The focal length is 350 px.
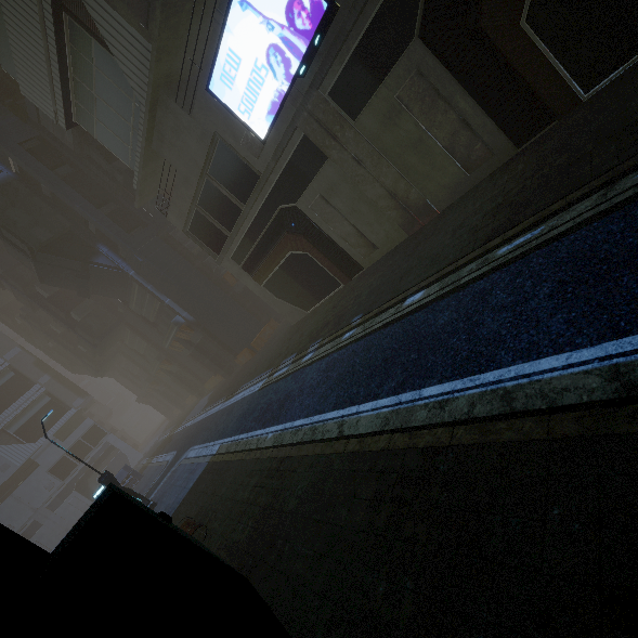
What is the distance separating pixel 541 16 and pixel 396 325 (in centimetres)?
815

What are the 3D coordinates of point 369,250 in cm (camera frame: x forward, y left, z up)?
(1538, -229, 306)

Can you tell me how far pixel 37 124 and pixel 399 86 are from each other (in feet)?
94.2

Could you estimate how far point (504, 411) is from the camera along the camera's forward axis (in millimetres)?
4172

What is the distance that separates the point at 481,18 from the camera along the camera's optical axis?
8467 millimetres

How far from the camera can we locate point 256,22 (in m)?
10.8

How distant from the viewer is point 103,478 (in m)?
17.2

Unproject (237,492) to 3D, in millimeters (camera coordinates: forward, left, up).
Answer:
(9634, 2205, -4714)

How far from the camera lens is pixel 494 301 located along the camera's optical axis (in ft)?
19.2

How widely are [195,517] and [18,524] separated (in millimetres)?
53885

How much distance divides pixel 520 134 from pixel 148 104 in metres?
14.7

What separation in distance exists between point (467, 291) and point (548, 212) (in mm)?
2037

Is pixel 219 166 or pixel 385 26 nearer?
pixel 385 26

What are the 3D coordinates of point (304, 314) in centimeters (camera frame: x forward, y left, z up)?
(2141, 85, 28)

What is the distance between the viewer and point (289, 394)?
39.9 ft

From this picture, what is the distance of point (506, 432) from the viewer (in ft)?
12.7

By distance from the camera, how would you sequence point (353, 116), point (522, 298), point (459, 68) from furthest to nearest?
point (353, 116), point (459, 68), point (522, 298)

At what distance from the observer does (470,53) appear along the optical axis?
358 inches

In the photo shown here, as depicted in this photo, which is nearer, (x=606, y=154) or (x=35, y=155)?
(x=606, y=154)

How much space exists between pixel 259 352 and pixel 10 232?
1991 cm

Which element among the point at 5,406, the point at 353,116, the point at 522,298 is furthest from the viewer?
the point at 5,406

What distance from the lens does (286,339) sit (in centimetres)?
2091
